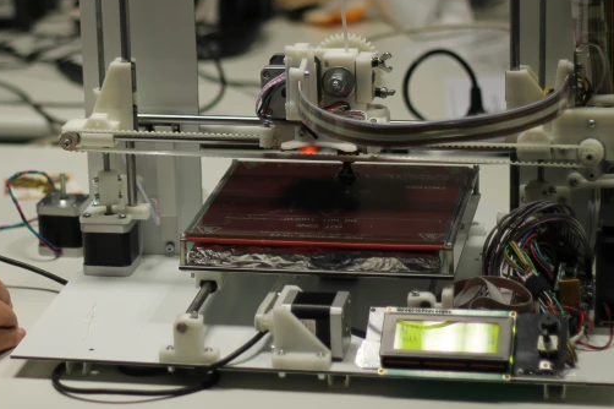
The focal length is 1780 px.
[INFO] depth offset point column 32, row 104 relative to the black cable at column 157, row 392 (cm): 67
[INFO] depth to the wire bundle at column 540, row 257 (cm): 129
[INFO] camera range to the red object at column 335, row 207 (cm): 133
[INFO] distance from camera to the green lcd screen at column 447, row 337 (cm): 121
[INFO] d(point column 32, row 104, the black cable at column 157, row 392) (cm): 71
[INFO] the red object at column 335, row 207 to the wire bundle at column 540, row 257 straight line (cm): 15
